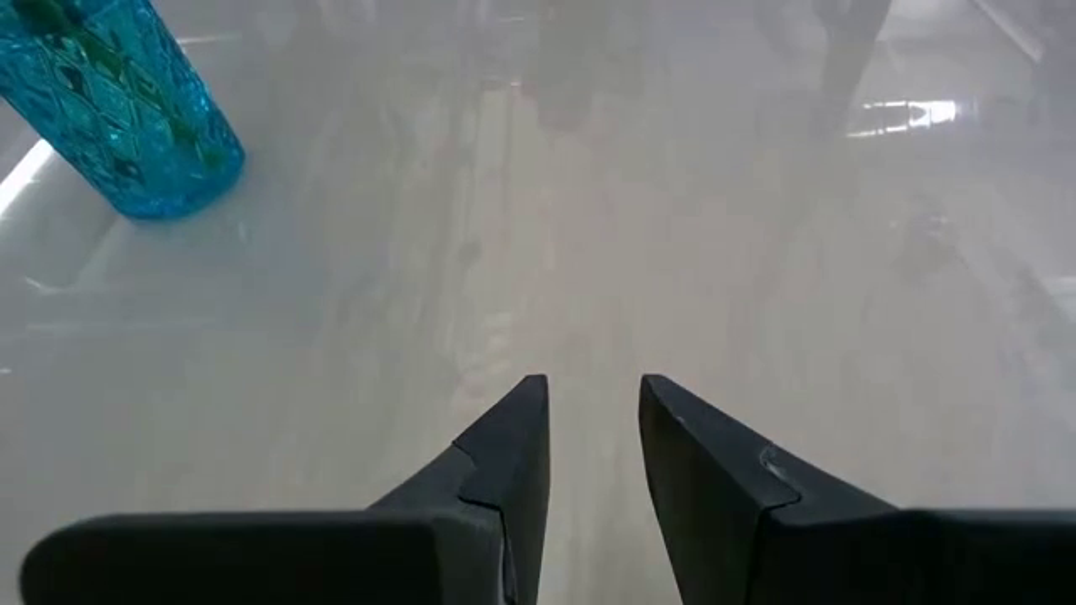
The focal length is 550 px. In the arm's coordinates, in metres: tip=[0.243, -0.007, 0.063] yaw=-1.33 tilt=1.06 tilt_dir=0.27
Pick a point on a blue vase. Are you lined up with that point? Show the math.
Blue vase: pixel (103, 84)
Where the gripper would land if lowered straight down: (592, 515)
Offset right in the image ≈ -0.175 m
Offset up in the image ≈ 0.139 m
Image right, in the arm's axes = (cos(yaw), sin(yaw)) = (cos(-1.33), sin(-1.33)) = (0.238, -0.971)
Image up, in the arm's axes = (-sin(yaw), cos(yaw)) = (0.971, 0.238)
Move = offset right × image right + offset up × image up = -0.175 × (0.238, -0.971) + 0.139 × (0.971, 0.238) = (0.093, 0.203) m
New position = tip + move = (0.243, -0.007) + (0.093, 0.203) = (0.336, 0.196) m
Length of the move = √(0.093² + 0.203²) = 0.223 m
Lined up (within 0.02 m)? 0.223 ≥ 0.02, so no
